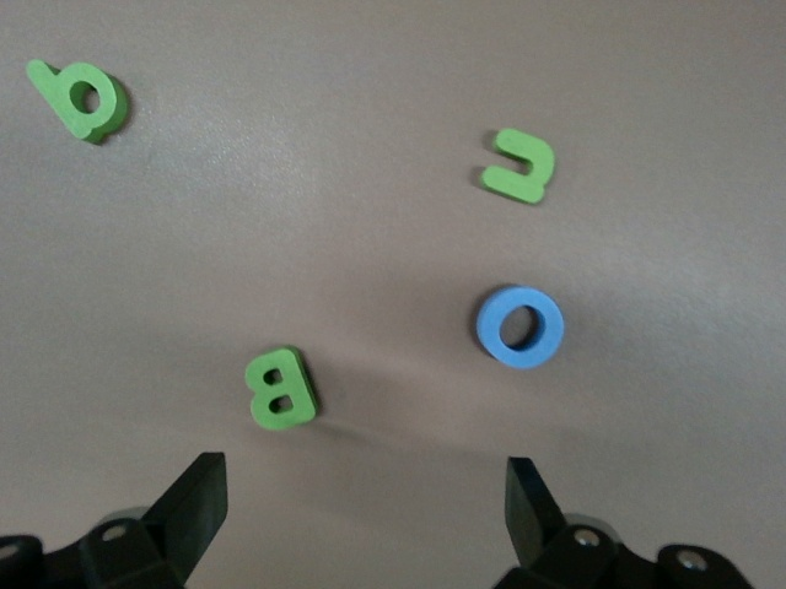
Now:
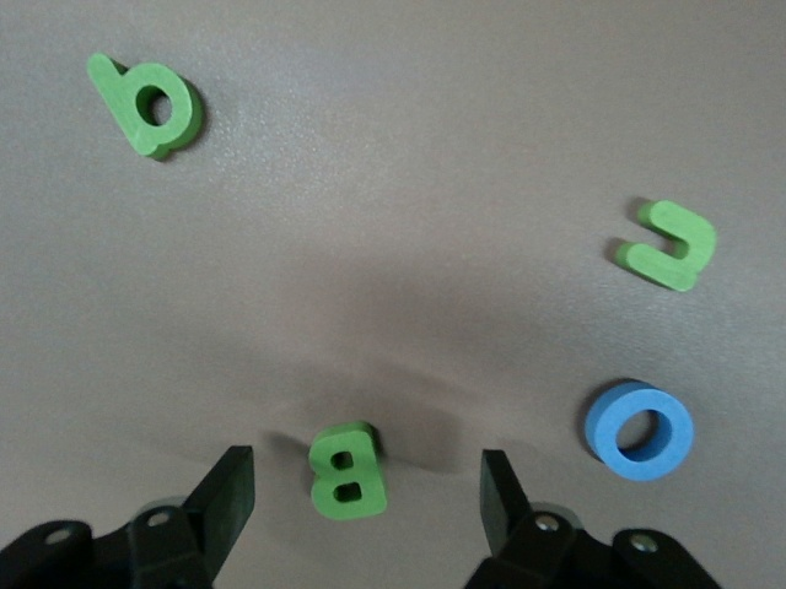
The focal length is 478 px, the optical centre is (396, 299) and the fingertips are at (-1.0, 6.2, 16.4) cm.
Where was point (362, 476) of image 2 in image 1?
[292, 389]
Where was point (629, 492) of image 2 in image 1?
[519, 381]
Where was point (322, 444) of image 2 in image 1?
[254, 365]
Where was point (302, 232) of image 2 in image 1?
[221, 191]
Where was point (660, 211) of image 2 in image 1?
[505, 138]
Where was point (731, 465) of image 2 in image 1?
[601, 346]
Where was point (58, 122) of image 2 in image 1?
[9, 121]
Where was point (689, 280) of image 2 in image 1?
[538, 192]
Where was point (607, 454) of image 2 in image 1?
[495, 349]
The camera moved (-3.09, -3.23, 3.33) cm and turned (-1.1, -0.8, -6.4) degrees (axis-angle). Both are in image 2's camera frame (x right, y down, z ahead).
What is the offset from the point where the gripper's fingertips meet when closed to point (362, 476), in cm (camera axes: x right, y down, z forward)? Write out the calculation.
Match in image 1: (292, 389)
Lens distortion: small
With the camera's turn undone = (292, 389) rotated by (1.1, 0.8, 6.4) degrees = (290, 368)
Parallax in y = 368 - 476 = -108 px
Pixels from centre = 368 - 299 = 69 px
Depth = (focal length × move down - pixels from centre × move ahead) / parallax = (478 × (-3.23) - 69 × 3.33) / (-108) = (-1543.94 - 229.77) / (-108) = -1773.71 / (-108) = 16.4 cm
Right of the camera = (x - centre x) × depth / focal length = (362 - 396) × 16.4 / 478 = -1.2 cm
Down from the camera = (y - centre y) × depth / focal length = (476 - 299) × 16.4 / 478 = 6.1 cm
Offset = (right, down, depth) - fingertips = (-1.2, 6.1, 16.4) - (-1.0, 6.2, 16.4) = (-0.2, -0.1, 0.0) cm
Would the fingertips close on that exact spot? yes
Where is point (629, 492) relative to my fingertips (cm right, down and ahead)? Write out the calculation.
Match in image 1: (519, 381)
Lens distortion: small
With the camera's turn undone = (519, 381) rotated by (1.1, 0.8, 6.4) degrees = (516, 385)
Parallax in x = 516 - 629 = -113 px
Pixels from centre = 516 - 396 = 120 px
Depth = (focal length × move right - pixels from centre × move ahead) / parallax = (478 × (-3.09) - 120 × 3.33) / (-113) = (-1477.02 - 399.6) / (-113) = -1876.62 / (-113) = 16.6 cm
Right of the camera = (x - centre x) × depth / focal length = (629 - 396) × 16.6 / 478 = 8.1 cm
Down from the camera = (y - centre y) × depth / focal length = (492 - 299) × 16.6 / 478 = 6.7 cm
Offset = (right, down, depth) - fingertips = (8.1, 6.7, 16.6) - (-1.0, 6.2, 16.4) = (9.1, 0.5, 0.2) cm
Would the fingertips close on that exact spot? no
